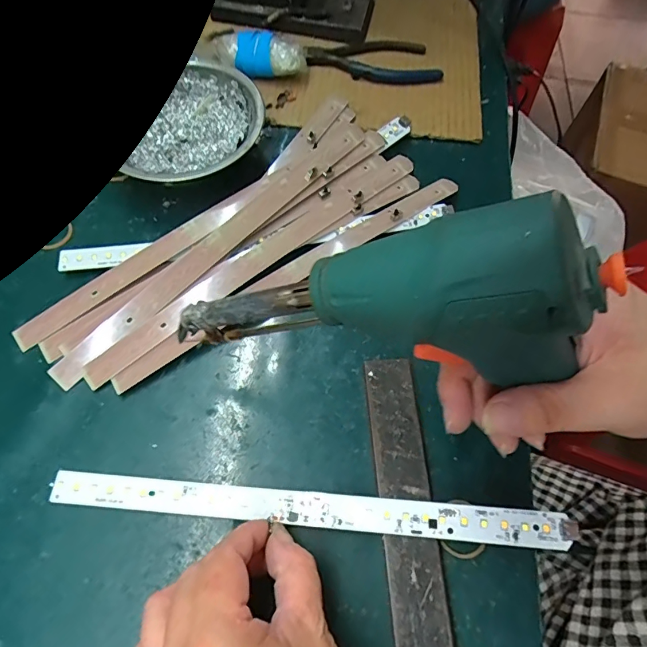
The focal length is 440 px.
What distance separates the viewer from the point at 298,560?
213mm

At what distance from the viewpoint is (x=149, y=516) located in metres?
0.251

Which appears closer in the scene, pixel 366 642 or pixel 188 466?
pixel 366 642

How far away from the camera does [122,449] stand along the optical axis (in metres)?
0.267

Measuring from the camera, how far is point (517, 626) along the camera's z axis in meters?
0.231

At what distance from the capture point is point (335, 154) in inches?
13.32

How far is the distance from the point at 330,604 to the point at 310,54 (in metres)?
0.423

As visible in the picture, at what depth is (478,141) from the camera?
367 mm

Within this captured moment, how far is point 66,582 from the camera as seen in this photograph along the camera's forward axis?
238 mm

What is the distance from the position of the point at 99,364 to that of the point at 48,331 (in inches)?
1.86

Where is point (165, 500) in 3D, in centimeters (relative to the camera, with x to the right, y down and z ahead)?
(-9.1, 10.2, 25.3)

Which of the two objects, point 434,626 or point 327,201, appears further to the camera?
point 327,201

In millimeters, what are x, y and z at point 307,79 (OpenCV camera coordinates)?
(-15, -217, 391)

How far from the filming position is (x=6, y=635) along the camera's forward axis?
8.94 inches

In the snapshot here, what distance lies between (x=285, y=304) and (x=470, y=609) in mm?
194

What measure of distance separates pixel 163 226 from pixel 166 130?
87 millimetres

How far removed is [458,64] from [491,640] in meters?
0.434

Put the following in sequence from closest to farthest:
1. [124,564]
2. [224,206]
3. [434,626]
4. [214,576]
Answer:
1. [214,576]
2. [434,626]
3. [124,564]
4. [224,206]

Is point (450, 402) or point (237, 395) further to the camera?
point (237, 395)

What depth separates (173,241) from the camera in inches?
12.44

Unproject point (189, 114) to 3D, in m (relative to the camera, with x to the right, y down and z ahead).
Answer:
(-0.113, -0.176, 0.370)

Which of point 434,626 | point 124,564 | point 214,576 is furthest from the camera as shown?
point 124,564

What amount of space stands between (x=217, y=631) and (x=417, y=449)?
0.138 metres
